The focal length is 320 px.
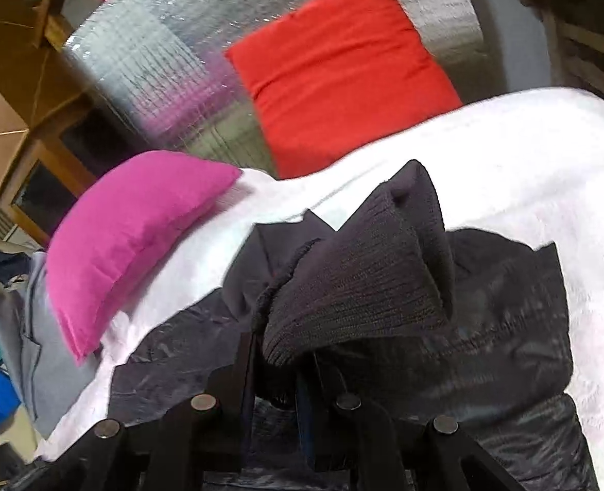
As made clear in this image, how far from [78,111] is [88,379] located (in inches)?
27.79

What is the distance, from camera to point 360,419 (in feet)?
0.225

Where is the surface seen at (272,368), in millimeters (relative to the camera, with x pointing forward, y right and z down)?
(103, -10, 42)

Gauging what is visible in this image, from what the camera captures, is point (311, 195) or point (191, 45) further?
point (191, 45)

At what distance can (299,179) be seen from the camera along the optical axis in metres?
0.528

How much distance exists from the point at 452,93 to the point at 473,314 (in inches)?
18.42

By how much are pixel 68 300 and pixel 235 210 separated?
297 millimetres

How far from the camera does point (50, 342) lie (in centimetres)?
48.1

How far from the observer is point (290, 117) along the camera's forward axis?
57.6cm

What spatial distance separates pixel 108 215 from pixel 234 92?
0.481 metres

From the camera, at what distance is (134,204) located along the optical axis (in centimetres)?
40.6

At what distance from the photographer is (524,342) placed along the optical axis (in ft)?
0.544

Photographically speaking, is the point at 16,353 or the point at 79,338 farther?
the point at 16,353

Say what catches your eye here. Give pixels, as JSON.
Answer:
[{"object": "bedspread", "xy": [574, 183]}]

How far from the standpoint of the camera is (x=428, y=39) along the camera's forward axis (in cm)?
57.8

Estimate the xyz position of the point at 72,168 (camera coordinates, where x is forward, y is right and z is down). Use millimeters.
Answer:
(642, -581, -207)

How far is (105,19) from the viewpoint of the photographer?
0.519 m
